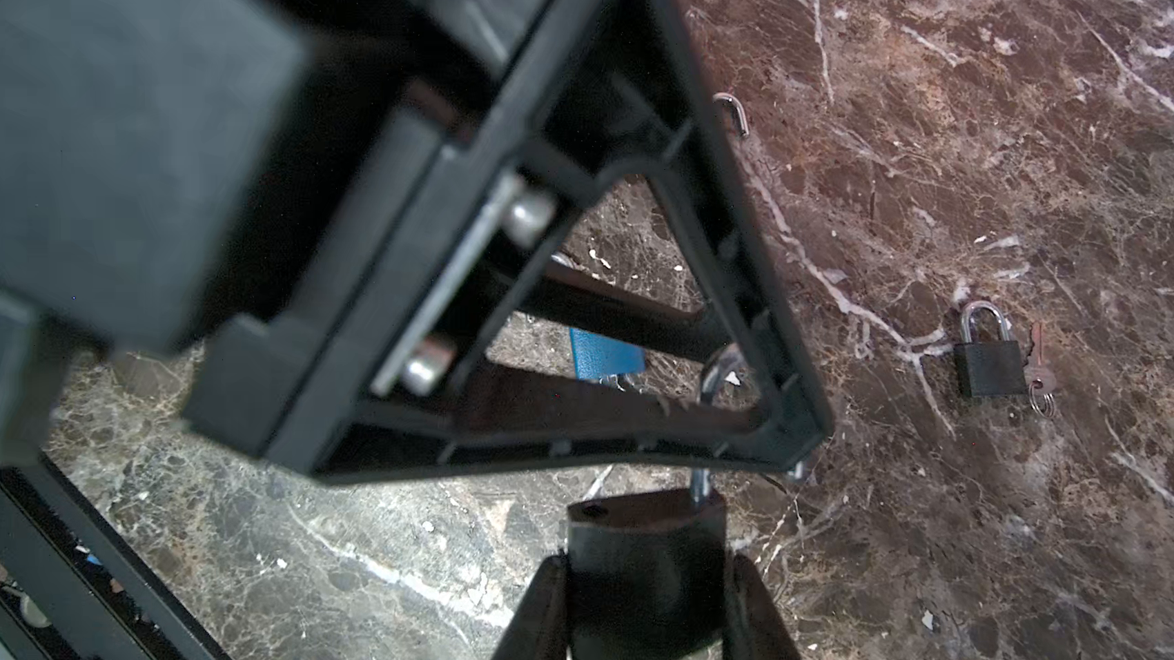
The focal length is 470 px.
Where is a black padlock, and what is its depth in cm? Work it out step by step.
Position in the image: (987, 362)
Edges: (983, 300), (992, 395)
Apparent span = sqrt((992 - 983)^2 + (395 - 300)^2) = 95 px
Actual span: about 5.3 cm
Depth = focal length * actual span / apparent span = 470 * 5.3 / 95 = 26.2 cm
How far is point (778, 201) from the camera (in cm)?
27.9
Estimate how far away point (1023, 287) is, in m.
0.28
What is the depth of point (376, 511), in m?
0.24
